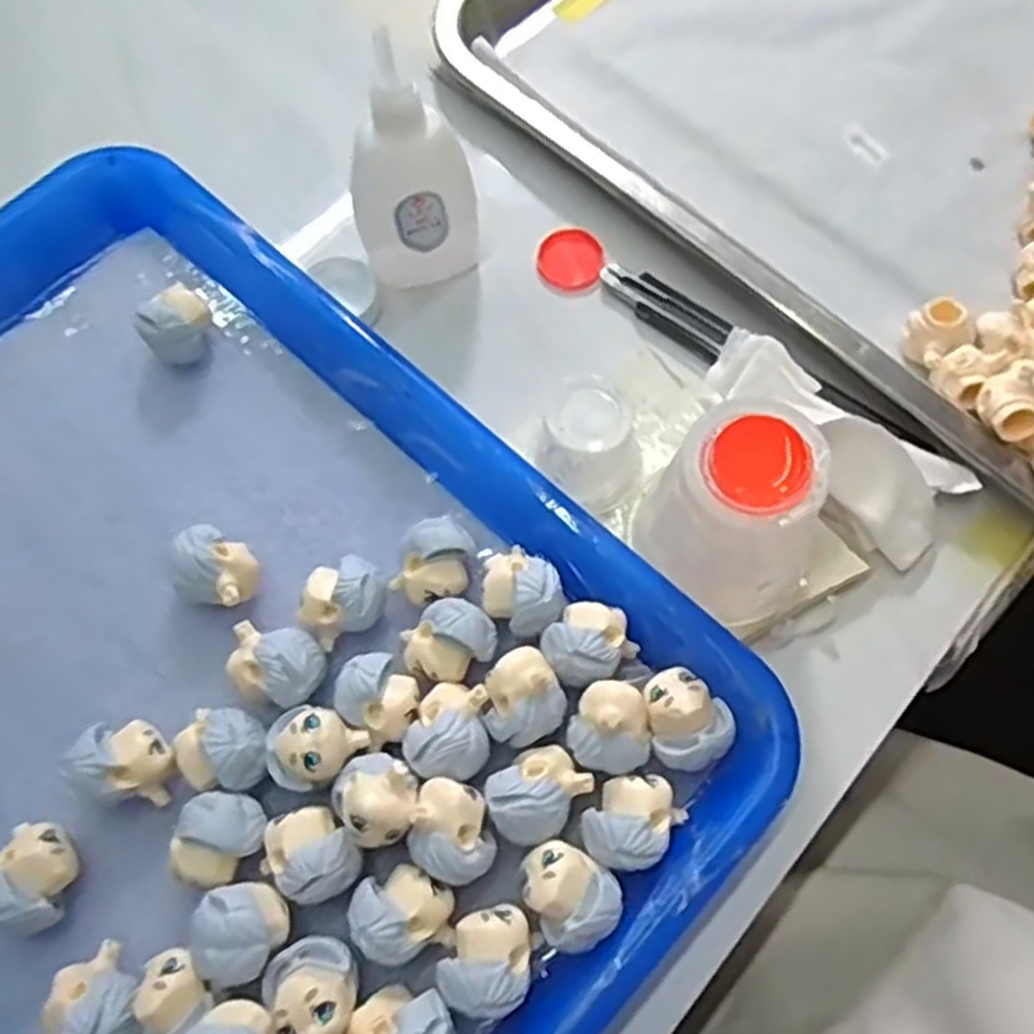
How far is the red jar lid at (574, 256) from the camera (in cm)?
33.0
